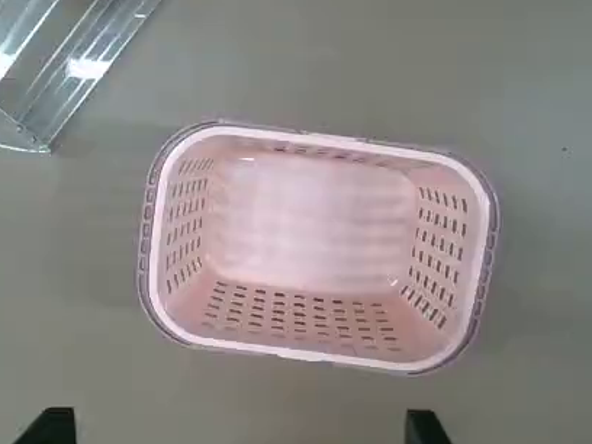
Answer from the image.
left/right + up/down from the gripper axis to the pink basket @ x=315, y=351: 4.0 centimetres to the right; 9.6 centimetres down
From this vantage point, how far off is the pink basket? 50.3 centimetres
